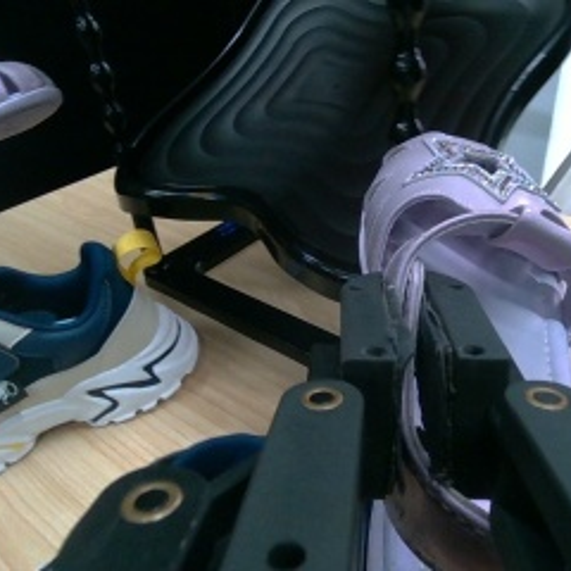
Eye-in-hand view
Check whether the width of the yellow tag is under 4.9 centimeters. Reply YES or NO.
YES
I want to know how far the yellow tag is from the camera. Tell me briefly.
The distance from the camera to the yellow tag is 31.1 centimeters.
